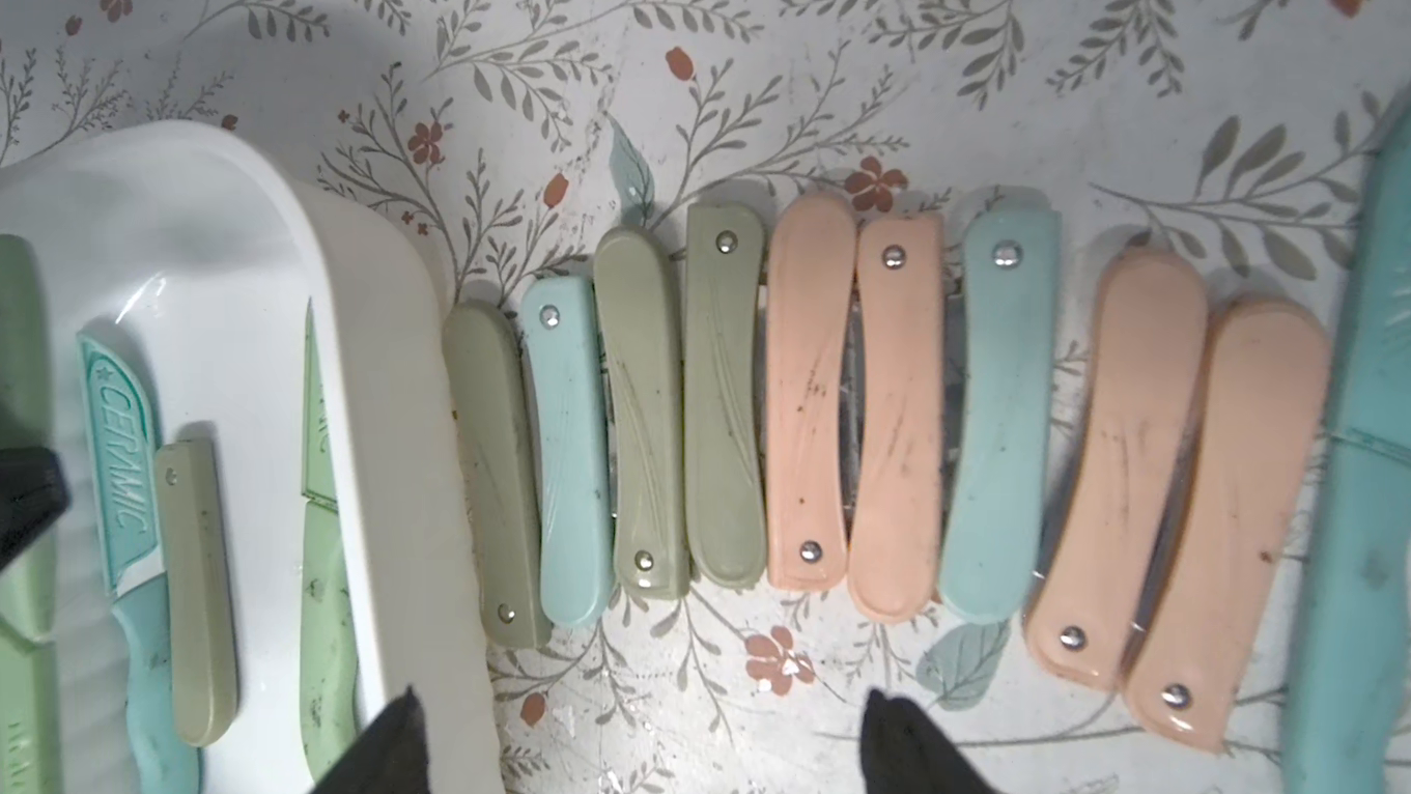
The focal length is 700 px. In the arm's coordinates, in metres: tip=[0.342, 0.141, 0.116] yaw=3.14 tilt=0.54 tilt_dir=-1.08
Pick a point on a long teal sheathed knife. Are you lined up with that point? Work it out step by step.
Long teal sheathed knife: at (1404, 319)
Spot straight below the gripper: (760, 544)
Gap right in the image ≈ 0.142 m
Gap up in the image ≈ 0.056 m
Image right, in the arm's axes = (cos(yaw), sin(yaw)) = (cos(3.14), sin(3.14)) = (-1.000, 0.002)
Image up, in the arm's axes = (-sin(yaw), cos(yaw)) = (-0.002, -1.000)
Move = gap right × image right + gap up × image up = 0.142 × (-1.000, 0.002) + 0.056 × (-0.002, -1.000) = (-0.142, -0.056) m
Goal = tip + move = (0.342, 0.141) + (-0.142, -0.056) = (0.200, 0.085) m
Distance to move = √((-0.142)² + (-0.056)²) = 0.153 m
Lined up (within 0.02 m)? 0.153 ≥ 0.02, so no
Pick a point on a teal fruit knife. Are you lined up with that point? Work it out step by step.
Teal fruit knife: at (118, 401)
Spot straight below the gripper: (760, 544)
Gap right in the image ≈ -0.228 m
Gap up in the image ≈ 0.031 m
Image right, in the arm's axes = (cos(yaw), sin(yaw)) = (cos(3.14), sin(3.14)) = (-1.000, 0.002)
Image up, in the arm's axes = (-sin(yaw), cos(yaw)) = (-0.002, -1.000)
Move = gap right × image right + gap up × image up = -0.228 × (-1.000, 0.002) + 0.031 × (-0.002, -1.000) = (0.228, -0.031) m
Goal = tip + move = (0.342, 0.141) + (0.228, -0.031) = (0.570, 0.110) m
Distance to move = √(0.228² + (-0.031)²) = 0.230 m
Lined up (within 0.02 m)? 0.230 ≥ 0.02, so no
